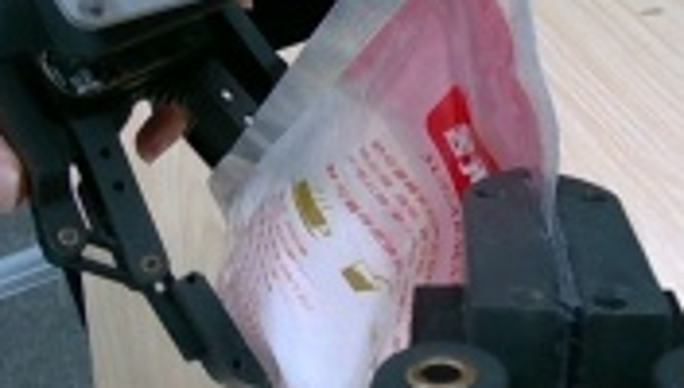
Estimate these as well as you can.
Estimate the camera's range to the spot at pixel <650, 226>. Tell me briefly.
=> That's 393 mm.
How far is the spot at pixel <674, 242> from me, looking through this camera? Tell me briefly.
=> Close to 381 mm.
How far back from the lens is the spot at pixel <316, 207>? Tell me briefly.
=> Roughly 181 mm from the viewpoint.
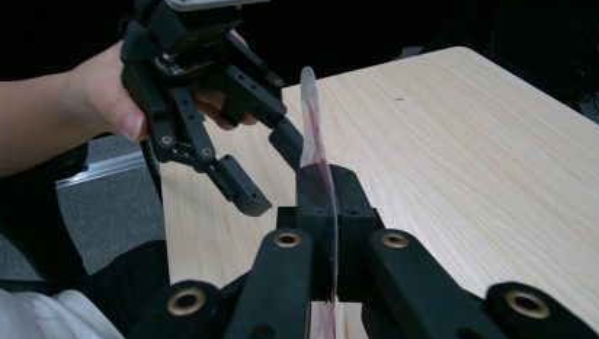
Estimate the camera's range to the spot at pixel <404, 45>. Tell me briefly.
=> That's 1528 mm.
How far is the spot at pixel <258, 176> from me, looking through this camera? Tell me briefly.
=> Close to 410 mm.
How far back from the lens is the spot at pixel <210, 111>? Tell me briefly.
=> Roughly 245 mm from the viewpoint.
